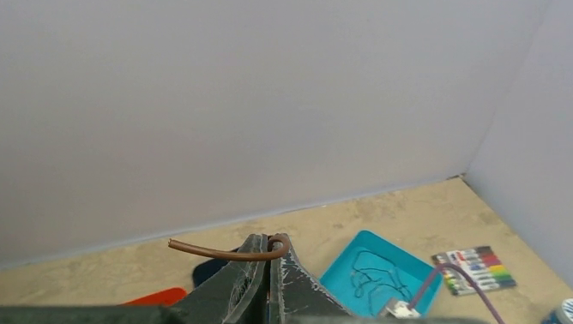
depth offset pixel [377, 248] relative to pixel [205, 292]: 0.679 metres
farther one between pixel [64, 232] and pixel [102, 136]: pixel [64, 232]
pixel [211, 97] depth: 0.628 metres
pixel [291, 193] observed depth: 0.840 metres
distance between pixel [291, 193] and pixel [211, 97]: 0.310 metres
